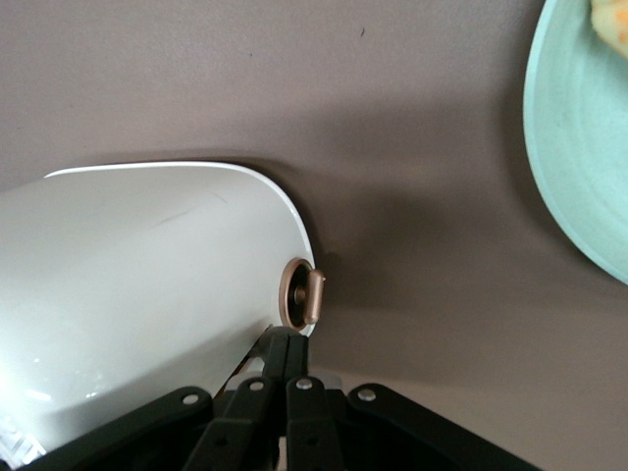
Prompt: Is point column 493, row 42 or the toaster at column 137, row 294 the nearer one?
Response: The toaster at column 137, row 294.

Prompt: Camera-to-point column 81, row 209 range? [centimetres] A rough figure will do. Write numbers in words.
Response: Seventeen centimetres.

Prompt: The small bronze-brown round knob at column 302, row 294 is how far from the camera? [centimetres] A rough figure will do. Write numbers in words.
Response: Twenty centimetres.

Prompt: Check whether the distance from the camera to point column 35, row 107 is below 20 centimetres. Write 1 for yes and 0 for no.
Response: 0

